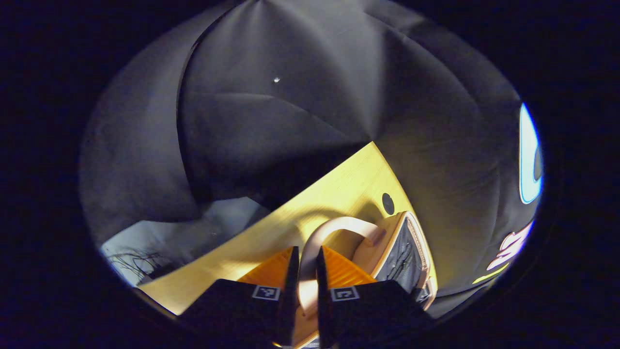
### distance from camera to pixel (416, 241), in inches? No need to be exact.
Depth: 9 inches.

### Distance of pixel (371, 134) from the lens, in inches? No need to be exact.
Depth: 16 inches.

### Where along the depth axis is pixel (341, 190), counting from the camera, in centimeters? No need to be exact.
Somewhere near 24 centimeters.

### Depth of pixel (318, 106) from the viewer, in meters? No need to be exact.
About 0.32 meters.

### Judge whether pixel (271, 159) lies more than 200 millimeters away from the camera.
Yes

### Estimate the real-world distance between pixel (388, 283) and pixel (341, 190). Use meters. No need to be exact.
About 0.18 meters.

